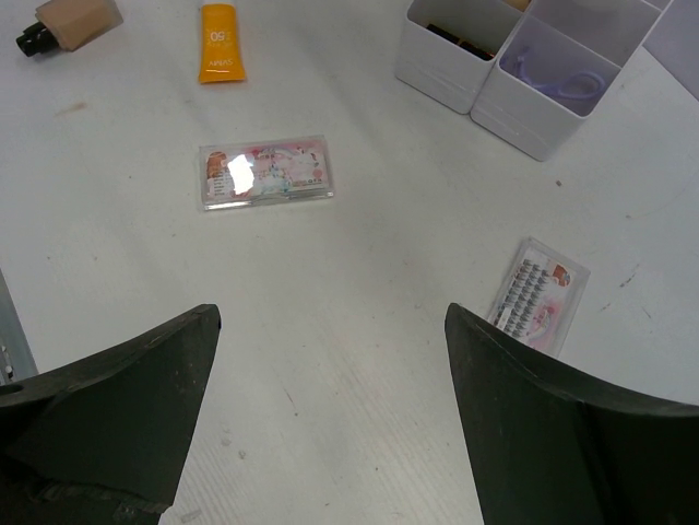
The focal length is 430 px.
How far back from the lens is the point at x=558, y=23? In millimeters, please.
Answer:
405
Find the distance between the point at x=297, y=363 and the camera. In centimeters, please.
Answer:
34.2
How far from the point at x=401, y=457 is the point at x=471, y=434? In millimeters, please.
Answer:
223
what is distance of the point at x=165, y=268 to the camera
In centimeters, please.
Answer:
36.1
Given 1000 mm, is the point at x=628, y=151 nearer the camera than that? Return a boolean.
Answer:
True
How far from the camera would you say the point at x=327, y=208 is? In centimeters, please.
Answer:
39.2
